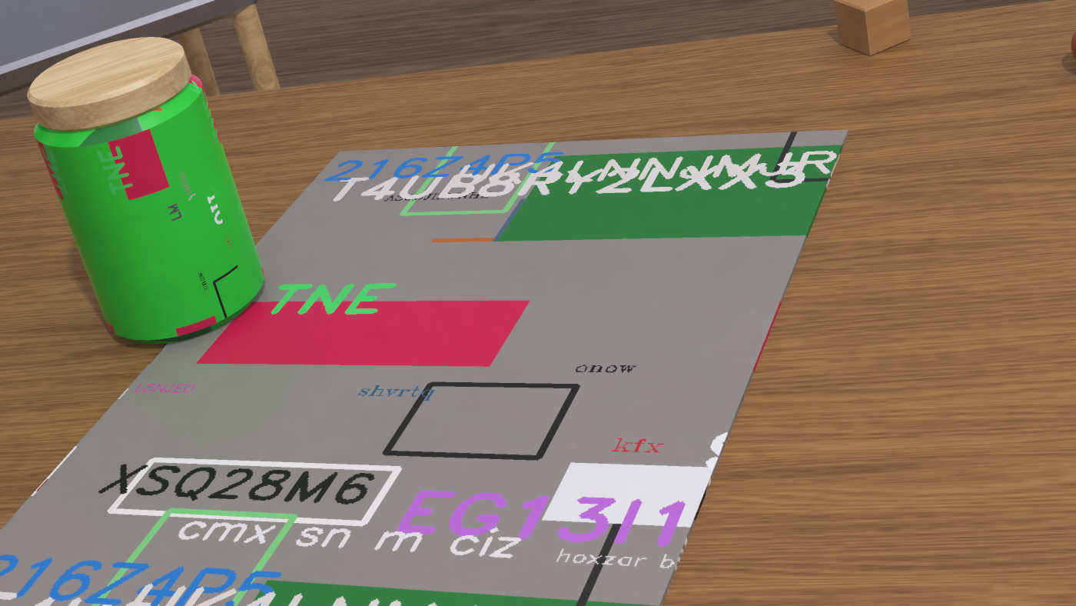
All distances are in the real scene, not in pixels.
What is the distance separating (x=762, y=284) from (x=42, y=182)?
19.28 inches

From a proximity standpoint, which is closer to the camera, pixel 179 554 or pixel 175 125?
pixel 179 554

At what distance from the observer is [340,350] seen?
77.8 centimetres

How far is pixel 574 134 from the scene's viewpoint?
93.3 centimetres

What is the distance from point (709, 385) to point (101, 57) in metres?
0.328

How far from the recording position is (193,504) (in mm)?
694

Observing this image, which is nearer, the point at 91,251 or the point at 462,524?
the point at 462,524

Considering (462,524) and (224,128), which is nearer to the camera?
(462,524)

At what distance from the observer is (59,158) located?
77.1cm

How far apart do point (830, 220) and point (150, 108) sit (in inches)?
12.29

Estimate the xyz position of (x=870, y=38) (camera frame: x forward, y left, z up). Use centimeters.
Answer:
(93.5, -18.1, 14.4)

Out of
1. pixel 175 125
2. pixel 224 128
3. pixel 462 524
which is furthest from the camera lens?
pixel 224 128

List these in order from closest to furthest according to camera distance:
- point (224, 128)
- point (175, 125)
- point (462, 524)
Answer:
point (462, 524)
point (175, 125)
point (224, 128)

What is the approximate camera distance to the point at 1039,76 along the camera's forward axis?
0.876 meters

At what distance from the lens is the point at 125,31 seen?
179.7cm

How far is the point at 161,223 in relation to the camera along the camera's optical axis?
2.565 feet

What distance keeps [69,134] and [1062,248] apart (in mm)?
435

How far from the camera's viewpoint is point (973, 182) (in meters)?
0.795

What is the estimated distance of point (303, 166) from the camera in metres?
0.972

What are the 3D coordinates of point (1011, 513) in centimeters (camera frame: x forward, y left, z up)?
(58.8, -16.2, -7.2)

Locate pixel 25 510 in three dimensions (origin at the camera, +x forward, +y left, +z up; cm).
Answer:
(71.6, 21.3, -8.6)

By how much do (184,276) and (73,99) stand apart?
0.314ft

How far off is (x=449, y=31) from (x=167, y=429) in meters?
2.231
